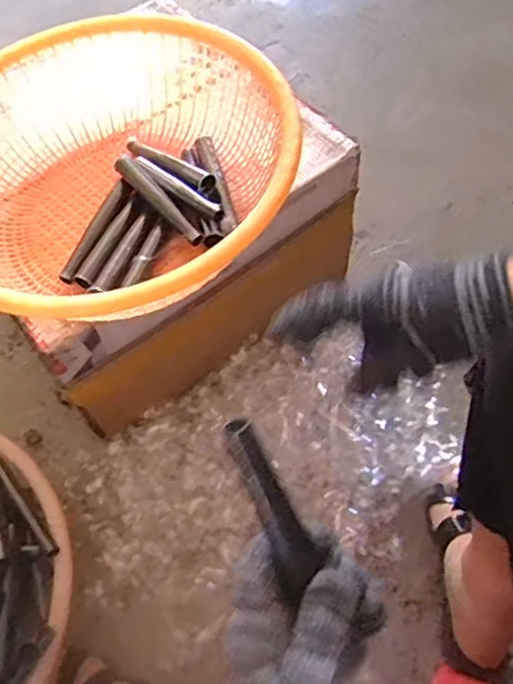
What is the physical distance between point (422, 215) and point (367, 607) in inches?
33.29

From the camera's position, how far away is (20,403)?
92.3 cm

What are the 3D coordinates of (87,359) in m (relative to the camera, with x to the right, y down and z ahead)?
(-0.188, 0.019, 0.680)

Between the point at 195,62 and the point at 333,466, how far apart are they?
53.3 cm

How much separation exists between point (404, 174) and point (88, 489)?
84.2 centimetres

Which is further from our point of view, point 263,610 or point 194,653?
point 194,653

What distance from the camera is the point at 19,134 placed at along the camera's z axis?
28.67 inches

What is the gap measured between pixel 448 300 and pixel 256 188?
36.4cm

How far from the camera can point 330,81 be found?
1.19 meters

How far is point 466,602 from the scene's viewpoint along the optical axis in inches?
26.32

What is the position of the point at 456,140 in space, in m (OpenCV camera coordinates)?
(0.369, -0.376, 1.153)

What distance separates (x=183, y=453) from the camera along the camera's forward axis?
801mm

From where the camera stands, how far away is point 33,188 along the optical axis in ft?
2.40

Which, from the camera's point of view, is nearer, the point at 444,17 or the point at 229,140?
the point at 229,140

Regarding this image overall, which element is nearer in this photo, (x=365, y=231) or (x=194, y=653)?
(x=194, y=653)

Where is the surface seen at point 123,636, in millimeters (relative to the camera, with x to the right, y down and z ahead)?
(-167, 361, 796)

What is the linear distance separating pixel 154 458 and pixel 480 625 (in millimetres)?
401

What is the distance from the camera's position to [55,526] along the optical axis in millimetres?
733

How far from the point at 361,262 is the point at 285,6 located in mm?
697

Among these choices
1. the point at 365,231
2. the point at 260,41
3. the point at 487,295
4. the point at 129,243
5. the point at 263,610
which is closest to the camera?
the point at 263,610

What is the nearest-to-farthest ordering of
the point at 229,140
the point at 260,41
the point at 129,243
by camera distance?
the point at 129,243, the point at 229,140, the point at 260,41

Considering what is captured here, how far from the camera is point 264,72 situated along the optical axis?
25.29 inches

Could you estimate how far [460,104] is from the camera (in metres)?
1.19
